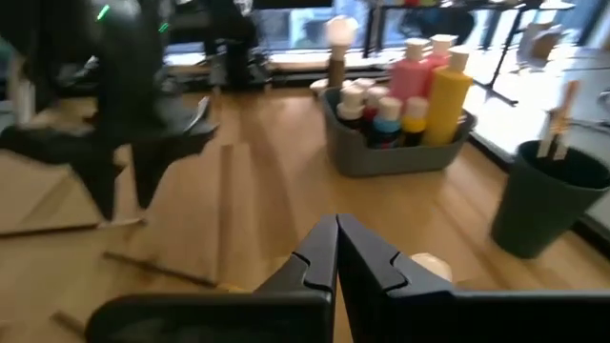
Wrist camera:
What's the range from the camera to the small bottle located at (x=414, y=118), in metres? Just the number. 0.406
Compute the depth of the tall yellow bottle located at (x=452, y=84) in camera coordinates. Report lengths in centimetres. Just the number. 37.9
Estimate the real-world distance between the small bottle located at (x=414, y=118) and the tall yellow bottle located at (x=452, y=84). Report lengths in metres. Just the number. 0.060
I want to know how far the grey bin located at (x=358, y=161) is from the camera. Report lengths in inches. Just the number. 16.0
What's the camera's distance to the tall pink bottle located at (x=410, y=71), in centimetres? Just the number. 40.0
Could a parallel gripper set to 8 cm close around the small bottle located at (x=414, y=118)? yes
